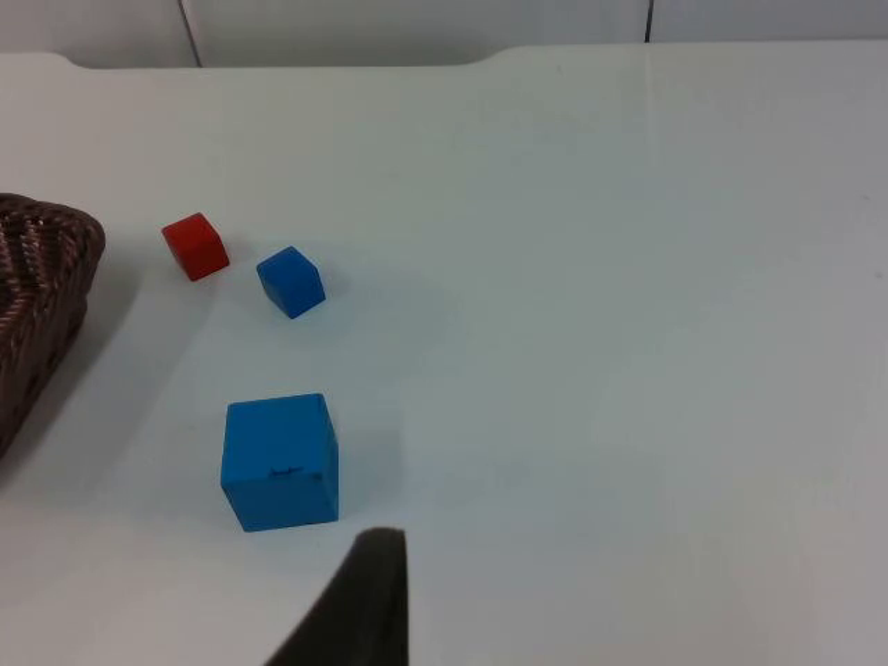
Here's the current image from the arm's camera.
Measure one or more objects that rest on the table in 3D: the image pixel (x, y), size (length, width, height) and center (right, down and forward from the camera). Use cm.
- blue cube: [280, 459], [5.2, 4.9, 4.8], [-8.1, 6.9, 43.6] cm
- blue cube: [287, 278], [3.1, 3.0, 2.9], [-9.8, -3.0, 54.1] cm

